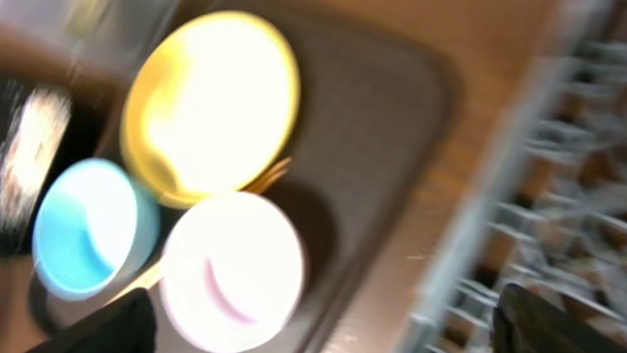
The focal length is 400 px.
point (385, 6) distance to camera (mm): 351
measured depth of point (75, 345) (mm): 67
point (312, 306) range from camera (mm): 325
